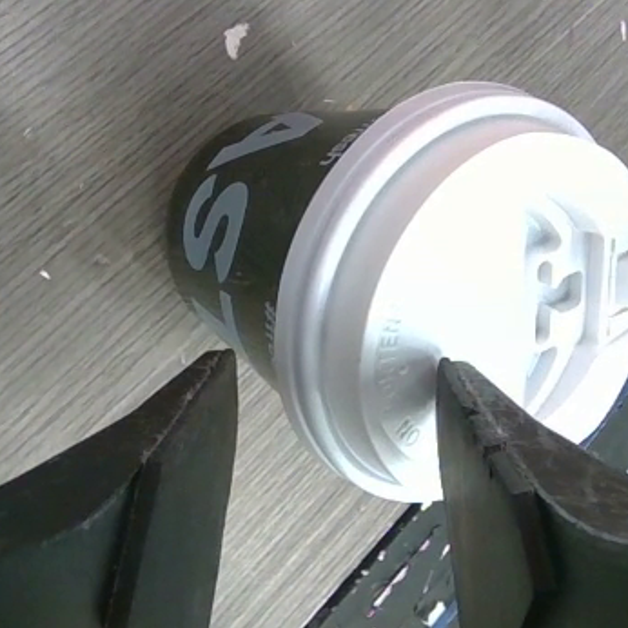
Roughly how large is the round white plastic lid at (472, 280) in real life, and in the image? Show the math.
Actual size ≈ 8.4 cm
Opposite edges: (377, 495), (550, 105)
Size in pixels = √((550 − 377)² + (495 − 105)²) = 427 px
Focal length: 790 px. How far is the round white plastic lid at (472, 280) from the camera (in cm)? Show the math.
Depth = focal length × actual size ÷ size in pixels = 790 × 8.4 ÷ 427 = 15.5 cm
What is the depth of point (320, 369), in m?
0.139
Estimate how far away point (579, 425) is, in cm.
17.6
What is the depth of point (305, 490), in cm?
28.0
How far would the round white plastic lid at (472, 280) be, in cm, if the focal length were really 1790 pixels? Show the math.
Depth = focal length × actual size ÷ size in pixels = 1790 × 8.4 ÷ 427 = 35.2 cm
